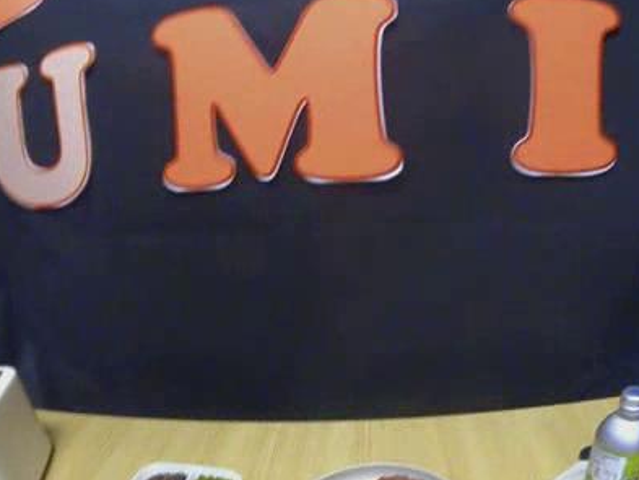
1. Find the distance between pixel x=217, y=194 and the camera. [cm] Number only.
74.0
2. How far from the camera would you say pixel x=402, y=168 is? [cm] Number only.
68.6
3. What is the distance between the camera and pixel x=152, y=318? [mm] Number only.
815
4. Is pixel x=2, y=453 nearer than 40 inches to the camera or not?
Yes
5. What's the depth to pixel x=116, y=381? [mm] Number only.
870
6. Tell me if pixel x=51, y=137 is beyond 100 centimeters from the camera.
No
